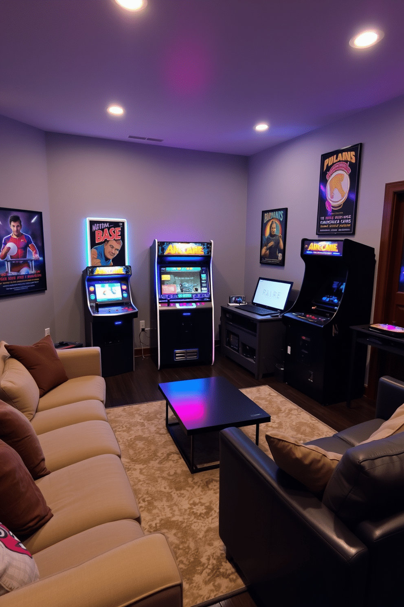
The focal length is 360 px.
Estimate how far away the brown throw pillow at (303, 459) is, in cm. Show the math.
Opposite edges: (265, 436), (339, 460)
Real size ≈ 28.2 cm
Apparent size = √((339 - 265)² + (460 - 436)²) = 78 px
Depth = focal length · real size / apparent size = 360 · 28.2 / 78 = 130.2 cm
